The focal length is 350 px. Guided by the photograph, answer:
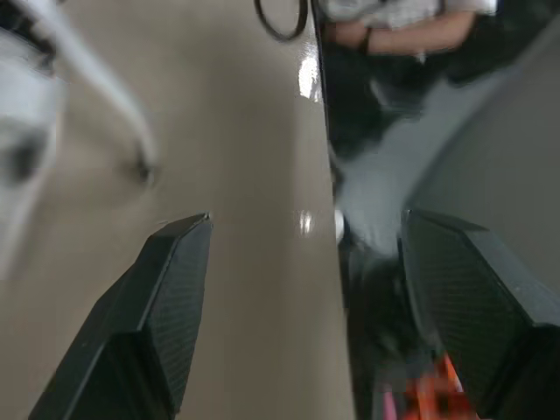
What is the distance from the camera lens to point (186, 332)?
0.244ft

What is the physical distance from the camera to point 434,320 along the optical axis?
0.285 ft

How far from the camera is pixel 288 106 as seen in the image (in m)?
0.29

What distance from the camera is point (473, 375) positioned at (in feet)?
0.23

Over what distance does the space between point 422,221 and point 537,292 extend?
1.42 inches

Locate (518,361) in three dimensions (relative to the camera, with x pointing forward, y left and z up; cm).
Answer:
(6.0, -4.2, -2.8)

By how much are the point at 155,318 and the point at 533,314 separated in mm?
65

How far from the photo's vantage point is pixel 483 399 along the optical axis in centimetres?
6.7

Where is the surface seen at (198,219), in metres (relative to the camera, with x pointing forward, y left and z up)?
(0.096, 0.024, -0.004)

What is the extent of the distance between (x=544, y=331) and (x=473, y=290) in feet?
0.04

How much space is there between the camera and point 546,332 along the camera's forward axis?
5.7 centimetres

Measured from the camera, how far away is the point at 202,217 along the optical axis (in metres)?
0.10

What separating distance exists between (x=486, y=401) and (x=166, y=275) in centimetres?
6.7

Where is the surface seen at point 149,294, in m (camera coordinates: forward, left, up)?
(0.062, 0.024, -0.016)

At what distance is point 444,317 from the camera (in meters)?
0.08

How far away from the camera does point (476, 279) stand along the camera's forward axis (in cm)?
6.9

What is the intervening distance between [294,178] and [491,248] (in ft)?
0.63
